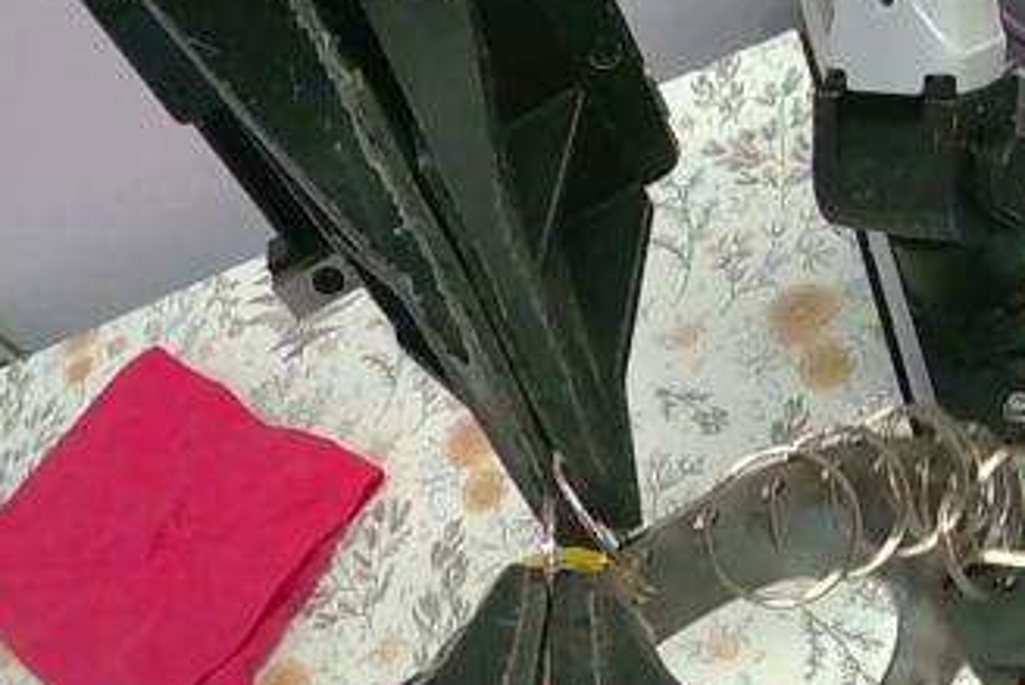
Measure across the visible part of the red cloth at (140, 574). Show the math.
Actual span: about 21.2 cm
Edge pixels: (45, 680), (276, 426)
Span in the image = sqrt((276 - 45)^2 + (680 - 426)^2) = 343 px
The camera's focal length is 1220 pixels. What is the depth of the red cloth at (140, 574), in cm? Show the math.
Distance = focal length * actual span / span in the image = 1220 * 21.2 / 343 = 75.4 cm
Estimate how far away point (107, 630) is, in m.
0.743
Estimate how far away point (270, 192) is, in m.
0.214
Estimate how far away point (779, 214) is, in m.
0.711
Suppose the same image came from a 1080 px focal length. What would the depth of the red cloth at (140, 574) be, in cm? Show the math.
Distance = focal length * actual span / span in the image = 1080 * 21.2 / 343 = 66.8 cm
